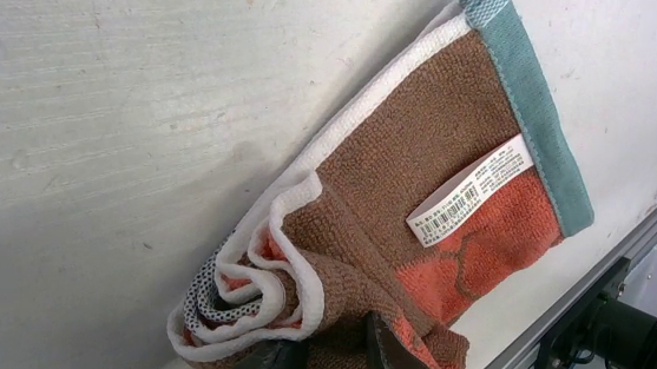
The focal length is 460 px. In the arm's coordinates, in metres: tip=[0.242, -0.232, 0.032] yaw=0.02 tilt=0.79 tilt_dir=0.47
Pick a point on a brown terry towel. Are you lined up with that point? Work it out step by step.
Brown terry towel: at (326, 251)
Going straight down, the gripper lands at: (336, 316)
Error right in the image ≈ 0.002 m
Error up in the image ≈ 0.021 m
Image right, in the arm's axes = (cos(yaw), sin(yaw)) = (cos(0.02), sin(0.02)) = (1.000, 0.020)
Image up, in the arm's axes = (-sin(yaw), cos(yaw)) = (-0.020, 1.000)
Move = error right * image right + error up * image up = 0.002 * (1.000, 0.020) + 0.021 * (-0.020, 1.000) = (0.002, 0.021) m
New position = tip + move = (0.242, -0.232) + (0.002, 0.021) = (0.244, -0.211) m
Length of the move = sqrt(0.002^2 + 0.021^2) = 0.021 m
Lined up (within 0.02 m)? 0.021 >= 0.02, so no
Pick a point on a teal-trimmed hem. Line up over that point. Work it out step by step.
Teal-trimmed hem: at (491, 15)
Going straight down, the gripper lands at: (336, 316)
Error right in the image ≈ 0.077 m
Error up in the image ≈ 0.084 m
Image right, in the arm's axes = (cos(yaw), sin(yaw)) = (cos(0.02), sin(0.02)) = (1.000, 0.020)
Image up, in the arm's axes = (-sin(yaw), cos(yaw)) = (-0.020, 1.000)
Move = error right * image right + error up * image up = 0.077 * (1.000, 0.020) + 0.084 * (-0.020, 1.000) = (0.075, 0.086) m
New position = tip + move = (0.242, -0.232) + (0.075, 0.086) = (0.317, -0.146) m
Length of the move = sqrt(0.075^2 + 0.086^2) = 0.114 m
Lined up before the move (within 0.02 m)? 0.114 >= 0.02, so no
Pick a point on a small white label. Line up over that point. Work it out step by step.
Small white label: at (449, 206)
Going straight down, the gripper lands at: (336, 316)
Error right in the image ≈ 0.059 m
Error up in the image ≈ 0.019 m
Image right, in the arm's axes = (cos(yaw), sin(yaw)) = (cos(0.02), sin(0.02)) = (1.000, 0.020)
Image up, in the arm's axes = (-sin(yaw), cos(yaw)) = (-0.020, 1.000)
Move = error right * image right + error up * image up = 0.059 * (1.000, 0.020) + 0.019 * (-0.020, 1.000) = (0.059, 0.020) m
New position = tip + move = (0.242, -0.232) + (0.059, 0.020) = (0.301, -0.212) m
Length of the move = sqrt(0.059^2 + 0.020^2) = 0.062 m
Lined up before the move (within 0.02 m)? 0.062 >= 0.02, so no
